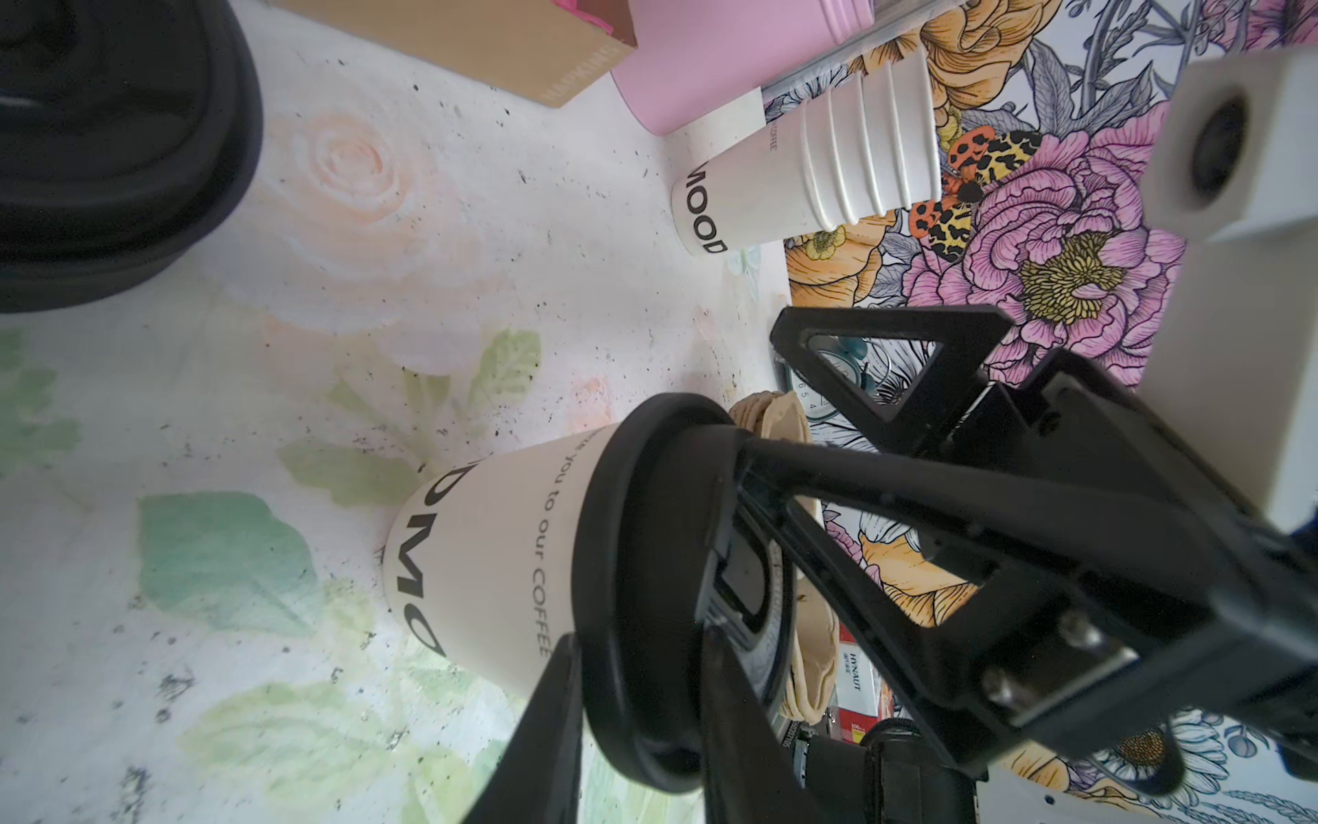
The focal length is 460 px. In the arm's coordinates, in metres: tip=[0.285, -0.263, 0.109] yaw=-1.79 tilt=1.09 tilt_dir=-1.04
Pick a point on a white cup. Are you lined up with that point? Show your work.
White cup: at (499, 557)
Going straight down, the gripper lands at: (428, 604)
Error right in the image ≈ -0.010 m (measured in the arm's xy plane; from this camera angle, the point appears right of the landing spot)
Error up in the image ≈ 0.017 m
Image right, in the arm's axes = (cos(yaw), sin(yaw)) = (cos(-1.79), sin(-1.79)) = (-0.217, -0.976)
Image up, in the arm's axes = (-sin(yaw), cos(yaw)) = (0.976, -0.217)
Move = error right · image right + error up · image up = -0.010 · (-0.217, -0.976) + 0.017 · (0.976, -0.217) = (0.019, 0.006) m
New position = tip + move = (0.285, -0.263) + (0.019, 0.006) = (0.304, -0.257) m
Distance to move = √(0.019² + 0.006²) = 0.01992 m
Lined up (within 0.02 m)? 0.01992 < 0.02, so yes
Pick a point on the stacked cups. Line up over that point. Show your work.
Stacked cups: at (804, 187)
Going straight down, the gripper lands at: (428, 604)
Error right in the image ≈ 0.210 m
Error up in the image ≈ 0.221 m
Image right, in the arm's axes = (cos(yaw), sin(yaw)) = (cos(-1.79), sin(-1.79)) = (-0.217, -0.976)
Image up, in the arm's axes = (-sin(yaw), cos(yaw)) = (0.976, -0.217)
Move = error right · image right + error up · image up = 0.210 · (-0.217, -0.976) + 0.221 · (0.976, -0.217) = (0.170, -0.253) m
New position = tip + move = (0.285, -0.263) + (0.170, -0.253) = (0.455, -0.516) m
Distance to move = √(0.170² + (-0.253)²) = 0.305 m
Already lined up (within 0.02 m)? 0.305 ≥ 0.02, so no
